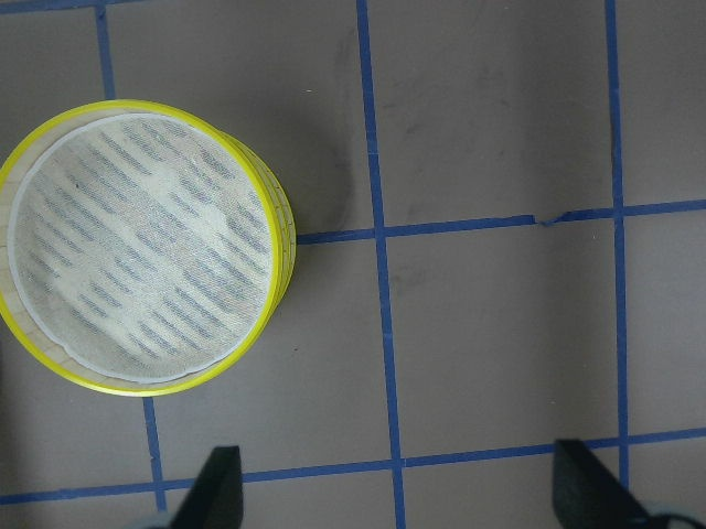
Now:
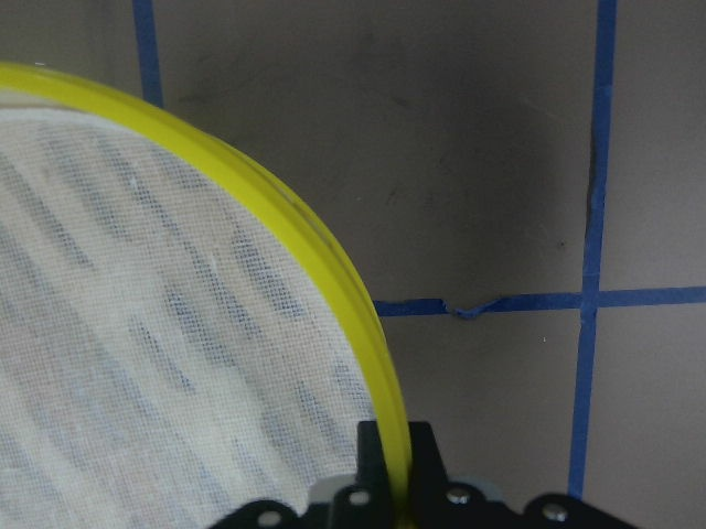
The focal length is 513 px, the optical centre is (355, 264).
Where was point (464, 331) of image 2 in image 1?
[546, 234]
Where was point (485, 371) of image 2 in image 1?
[560, 259]
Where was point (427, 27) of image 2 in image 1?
[517, 62]
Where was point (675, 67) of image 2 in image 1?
[653, 77]
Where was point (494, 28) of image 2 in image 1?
[553, 61]
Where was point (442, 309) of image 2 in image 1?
[533, 221]
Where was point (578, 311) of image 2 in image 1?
[612, 219]
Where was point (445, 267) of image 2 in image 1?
[533, 195]
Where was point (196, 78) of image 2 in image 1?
[393, 94]
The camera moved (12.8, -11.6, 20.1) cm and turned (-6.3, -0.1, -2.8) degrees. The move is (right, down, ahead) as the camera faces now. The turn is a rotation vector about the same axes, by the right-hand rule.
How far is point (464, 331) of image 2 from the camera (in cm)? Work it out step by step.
Match in image 1: (546, 234)
Lens distortion: small
Corrected for the turn = (546, 234) rotated by (6.3, 0.1, 2.8) degrees = (552, 186)
Parallax in y = 186 - 331 = -145 px
Pixels from centre = 186 - 264 = -78 px
Depth = (focal length * move down - pixels from centre * move ahead) / parallax = (513 * (-11.6) - (-78) * 20.1) / (-145) = (-5950.8 - (-1567.8)) / (-145) = -4383 / (-145) = 30.2 cm
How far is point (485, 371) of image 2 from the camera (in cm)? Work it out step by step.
Match in image 1: (560, 259)
Lens distortion: small
Corrected for the turn = (560, 259) rotated by (6.3, 0.1, 2.8) degrees = (564, 212)
Parallax in y = 212 - 371 = -159 px
Pixels from centre = 212 - 264 = -52 px
Depth = (focal length * move down - pixels from centre * move ahead) / parallax = (513 * (-11.6) - (-52) * 20.1) / (-159) = (-5950.8 - (-1045.2)) / (-159) = -4905.6 / (-159) = 30.9 cm
